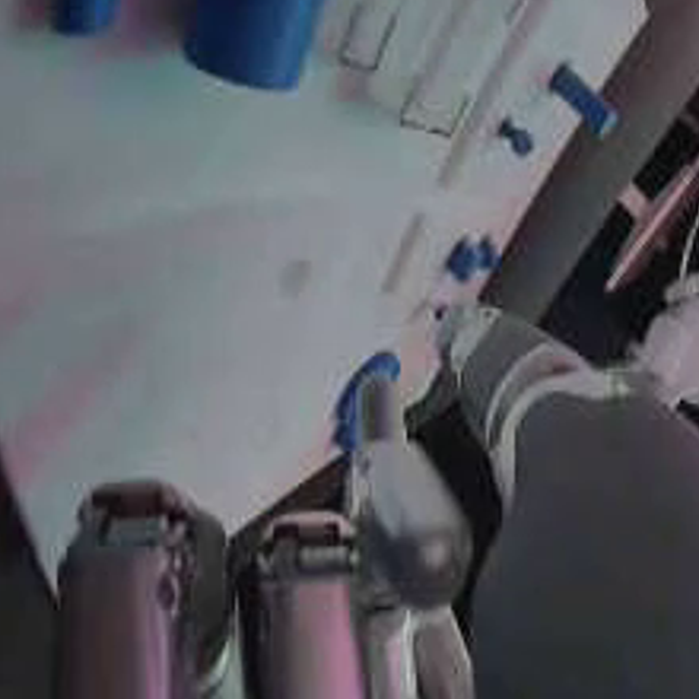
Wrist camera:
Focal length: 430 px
Q1. Give me the direct distance from the board seen at <122, 262> to pixel <284, 281>. [millimetres]
A1. 81 mm.

Q2. Let me check the distance from pixel <185, 316> to pixel <401, 258>. [millimetres]
A2. 142 mm.

Q3. Given 300 mm, is the board seen at <122, 262> nearer the camera than that? (Y/N)
A3. Y.

Q4. Kindly provide the distance between pixel <322, 398> and pixel <163, 227>. [millimetres]
A4. 181 mm.

